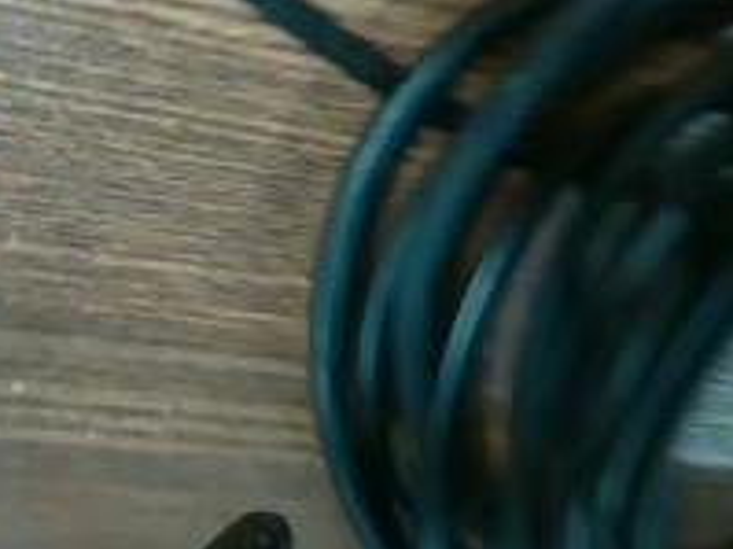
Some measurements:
Query: Compute the depth of pixel (620, 105) in camera coordinates. Give it in centimeters.
Result: about 11.3 cm
Query: What's the distance from my viewpoint to pixel (27, 259), in centimeters?
Result: about 11.3 cm
Query: Estimate the distance from the camera to pixel (318, 499). Give it in centimeters.
Result: about 12.7 cm
Query: I'd like the distance from the camera to pixel (510, 35). Give it in centimeters.
Result: about 11.2 cm
Query: depth from camera for pixel (469, 484)
Give it in centimeters.
Result: about 12.3 cm
Query: Depth of pixel (340, 340) from the viewer, in centimeters?
Result: about 11.8 cm
Query: From where this photo was taken, how far away is pixel (116, 64), in centimeters?
Result: about 10.9 cm
Query: Roughly how far is pixel (340, 340) from pixel (318, 499) in the actual scene, in centimeters?
Result: about 1.9 cm
